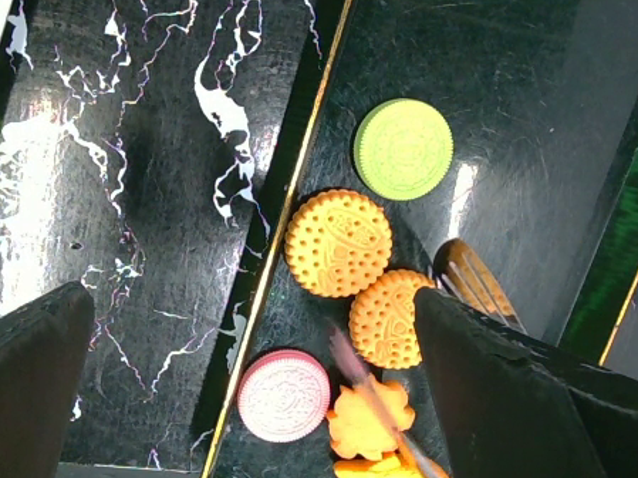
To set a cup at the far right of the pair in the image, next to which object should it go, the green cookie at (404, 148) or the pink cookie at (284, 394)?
the green cookie
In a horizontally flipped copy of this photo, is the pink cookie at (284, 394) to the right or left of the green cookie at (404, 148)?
right
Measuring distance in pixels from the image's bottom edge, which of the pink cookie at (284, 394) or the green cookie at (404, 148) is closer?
the pink cookie
